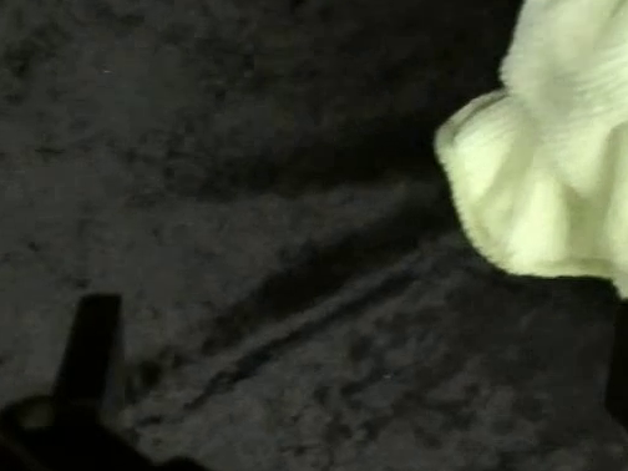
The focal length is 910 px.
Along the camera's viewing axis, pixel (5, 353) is 30 cm out.
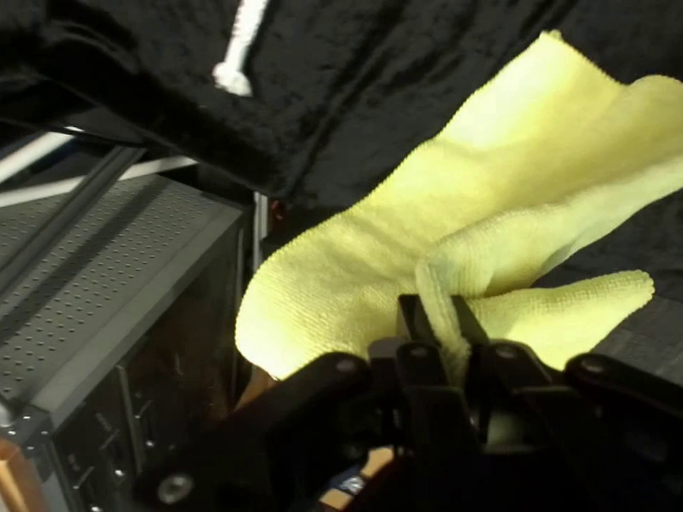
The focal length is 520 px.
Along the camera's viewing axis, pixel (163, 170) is 147 cm out.
